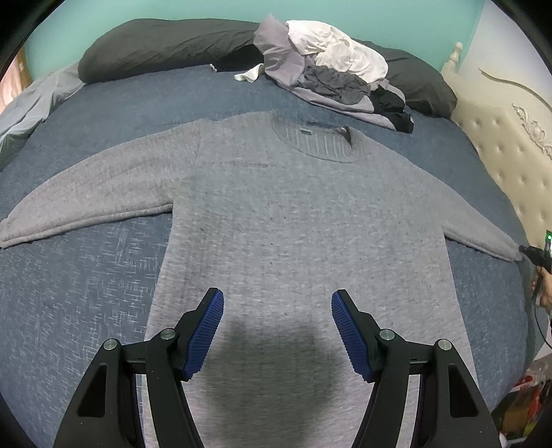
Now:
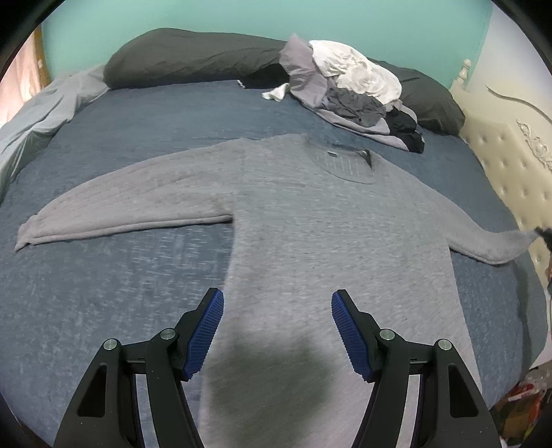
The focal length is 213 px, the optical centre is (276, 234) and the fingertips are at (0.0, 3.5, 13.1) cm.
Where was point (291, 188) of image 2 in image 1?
[251, 169]
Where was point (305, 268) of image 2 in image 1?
[261, 264]
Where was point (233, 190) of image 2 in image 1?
[181, 175]
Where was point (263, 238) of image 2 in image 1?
[206, 229]
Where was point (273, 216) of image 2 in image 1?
[222, 201]
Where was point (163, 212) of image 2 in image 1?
[109, 205]
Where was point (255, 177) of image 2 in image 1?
[209, 160]
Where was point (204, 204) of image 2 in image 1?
[148, 193]
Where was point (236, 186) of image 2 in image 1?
[186, 170]
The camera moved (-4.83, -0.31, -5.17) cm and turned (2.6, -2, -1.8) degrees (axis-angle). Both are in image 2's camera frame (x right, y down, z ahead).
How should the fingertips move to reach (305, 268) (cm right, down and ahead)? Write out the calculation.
Match in image 1: (261, 264)
Lens distortion: small
Without the rotation = (261, 264) rotated by (-2.6, 2, 1.8) degrees = (267, 273)
Parallax in x = 267 − 305 = -38 px
Pixels from centre = 267 − 276 = -9 px
Depth = (focal length × move right − pixels from centre × move ahead) / parallax = (213 × (-4.83) − (-9) × (-5.17)) / (-38) = (-1028.79 − 46.53) / (-38) = -1075.32 / (-38) = 28.3 cm
Right of the camera = (x − centre x) × depth / focal length = (305 − 276) × 28.3 / 213 = 3.9 cm
Down from the camera = (y − centre y) × depth / focal length = (268 − 234) × 28.3 / 213 = 4.5 cm
From the fingertips = (right, down, depth) − fingertips = (3.9, 4.5, 28.3) − (0.0, 3.5, 13.1) = (3.9, 1.0, 15.2) cm
Would the fingertips close on that exact spot? no
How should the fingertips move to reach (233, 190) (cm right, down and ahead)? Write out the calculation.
Match in image 1: (181, 175)
Lens distortion: too large to triangulate
Depth by eye ≈ 31.3 cm
Right of the camera ≈ -6.6 cm
Down from the camera ≈ -6.8 cm
From the fingertips = (right, down, depth) − fingertips = (-6.6, -6.8, 31.3) − (0.0, 3.5, 13.1) = (-6.6, -10.3, 18.2) cm
Would the fingertips close on that exact spot? no
